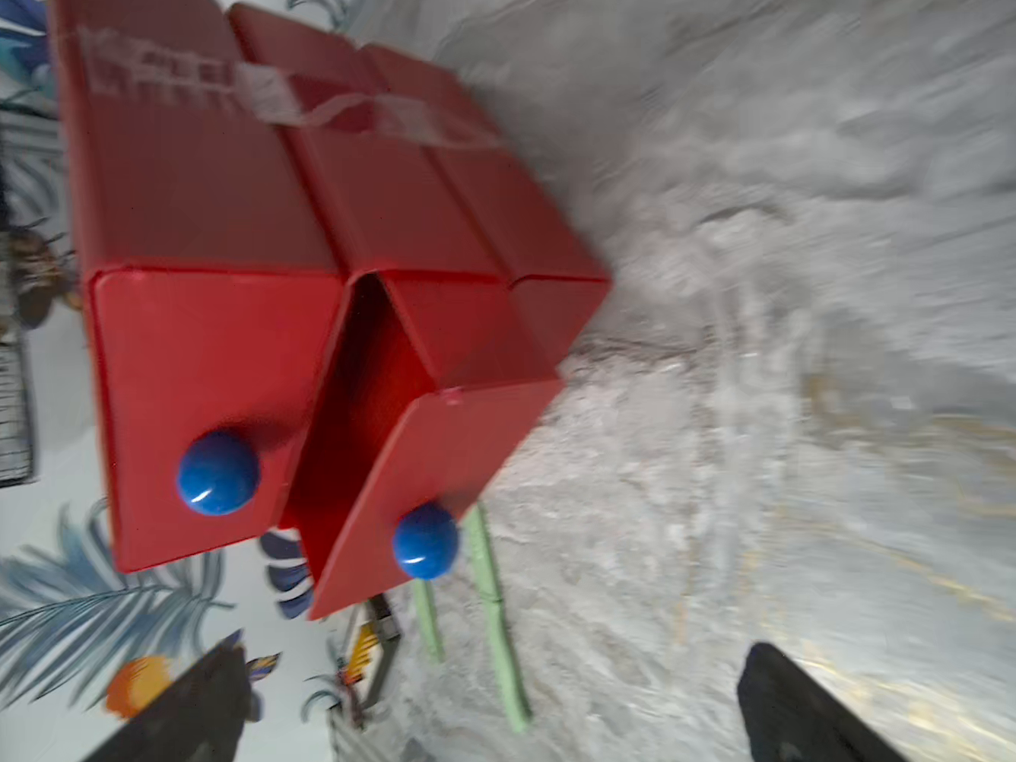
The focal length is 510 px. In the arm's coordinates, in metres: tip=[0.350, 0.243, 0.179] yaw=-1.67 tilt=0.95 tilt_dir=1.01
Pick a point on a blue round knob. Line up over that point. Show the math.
Blue round knob: pixel (217, 466)
Where the gripper would land: (839, 500)
Error right in the image ≈ -0.143 m
Error up in the image ≈ 0.013 m
Image right, in the arm's axes = (cos(yaw), sin(yaw)) = (cos(-1.67), sin(-1.67)) = (-0.099, -0.995)
Image up, in the arm's axes = (-sin(yaw), cos(yaw)) = (0.995, -0.099)
Move = error right × image right + error up × image up = -0.143 × (-0.099, -0.995) + 0.013 × (0.995, -0.099) = (0.027, 0.141) m
New position = tip + move = (0.350, 0.243) + (0.027, 0.141) = (0.377, 0.384) m
Length of the move = √(0.027² + 0.141²) = 0.144 m
Lined up before moving (within 0.02 m)? 0.144 ≥ 0.02, so no
